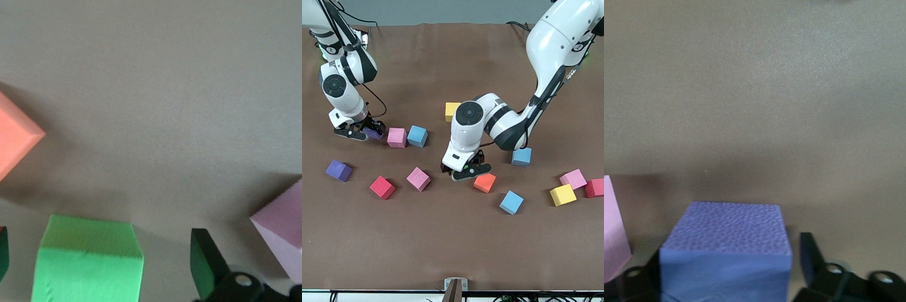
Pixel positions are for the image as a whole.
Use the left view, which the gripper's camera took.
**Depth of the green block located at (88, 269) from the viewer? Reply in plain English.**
The camera depth at the green block located at (88, 269) is 17.1 cm.

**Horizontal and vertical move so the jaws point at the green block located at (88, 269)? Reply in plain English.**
To point right at the green block located at (88, 269), I need to shift 0.6 cm left and 1.6 cm down.

